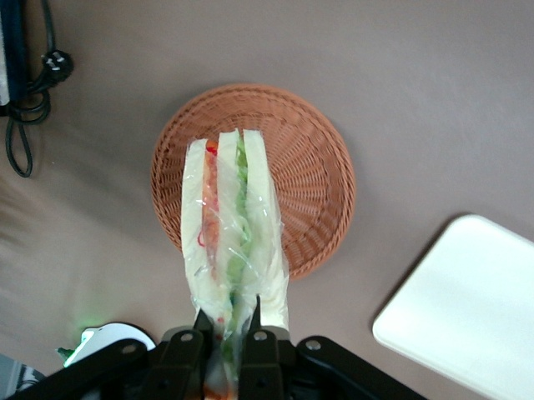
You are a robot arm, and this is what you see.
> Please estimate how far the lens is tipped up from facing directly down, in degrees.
21
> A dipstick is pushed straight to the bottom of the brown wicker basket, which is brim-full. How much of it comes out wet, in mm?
43
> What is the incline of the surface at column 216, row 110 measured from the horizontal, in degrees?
56
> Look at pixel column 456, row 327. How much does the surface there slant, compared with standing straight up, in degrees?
89
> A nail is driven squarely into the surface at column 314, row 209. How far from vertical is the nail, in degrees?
1
